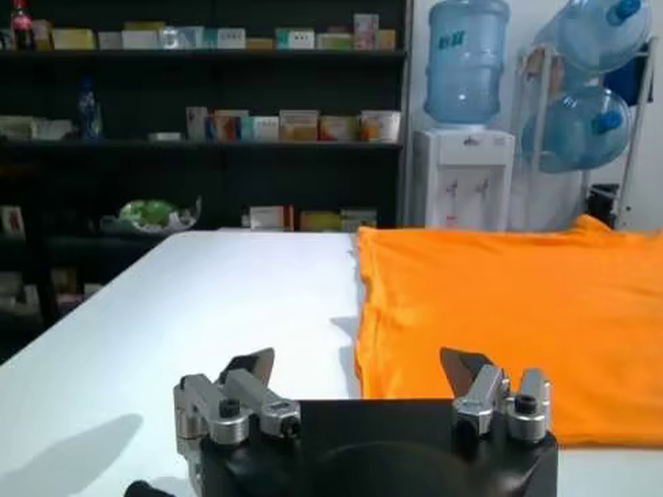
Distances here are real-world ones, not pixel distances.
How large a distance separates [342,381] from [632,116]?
1.66 metres

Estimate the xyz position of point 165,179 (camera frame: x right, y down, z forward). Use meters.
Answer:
(-0.706, -0.295, 1.918)

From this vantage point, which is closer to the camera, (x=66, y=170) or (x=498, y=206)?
(x=498, y=206)

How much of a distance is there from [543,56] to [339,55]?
686mm

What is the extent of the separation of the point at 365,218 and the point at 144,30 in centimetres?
105.7

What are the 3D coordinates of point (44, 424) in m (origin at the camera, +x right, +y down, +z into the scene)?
(-0.176, 0.107, 0.274)

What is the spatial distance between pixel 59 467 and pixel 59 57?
1.80 metres

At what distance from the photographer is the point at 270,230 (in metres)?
1.86

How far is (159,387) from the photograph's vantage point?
309mm

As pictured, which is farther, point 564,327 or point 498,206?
point 498,206

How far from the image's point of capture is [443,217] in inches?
62.87

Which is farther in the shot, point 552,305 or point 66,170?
point 66,170

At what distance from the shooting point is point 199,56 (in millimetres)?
1586

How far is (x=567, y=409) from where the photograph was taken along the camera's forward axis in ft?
0.91

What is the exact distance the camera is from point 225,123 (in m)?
1.78

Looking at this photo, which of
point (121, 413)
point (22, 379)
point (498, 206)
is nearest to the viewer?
point (121, 413)

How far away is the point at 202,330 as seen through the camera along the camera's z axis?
38.6 cm

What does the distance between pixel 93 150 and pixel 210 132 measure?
0.52m

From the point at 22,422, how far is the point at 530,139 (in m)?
1.69

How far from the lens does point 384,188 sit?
1894 millimetres

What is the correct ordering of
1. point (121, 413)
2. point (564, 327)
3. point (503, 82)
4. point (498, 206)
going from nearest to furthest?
point (121, 413) → point (564, 327) → point (498, 206) → point (503, 82)

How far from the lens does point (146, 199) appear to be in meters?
1.95

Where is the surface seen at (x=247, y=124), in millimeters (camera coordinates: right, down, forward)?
(-331, -487, 1770)
